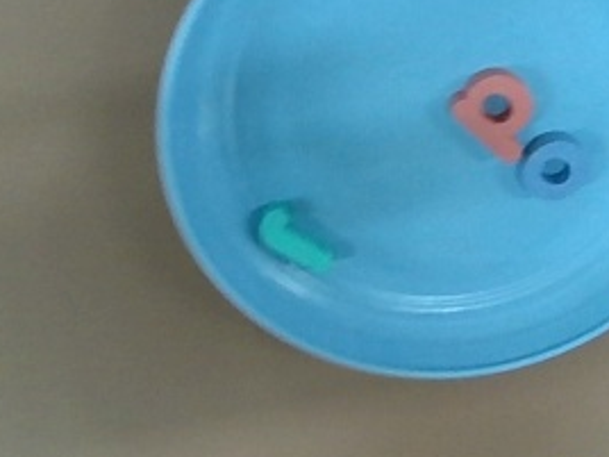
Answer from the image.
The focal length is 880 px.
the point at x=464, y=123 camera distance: 30.8 centimeters
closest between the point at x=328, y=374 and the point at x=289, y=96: the point at x=289, y=96
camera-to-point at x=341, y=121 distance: 31.5 centimeters
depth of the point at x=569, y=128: 31.3 centimeters
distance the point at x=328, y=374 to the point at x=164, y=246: 9.1 centimeters
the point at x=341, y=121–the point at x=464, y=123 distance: 4.4 centimeters
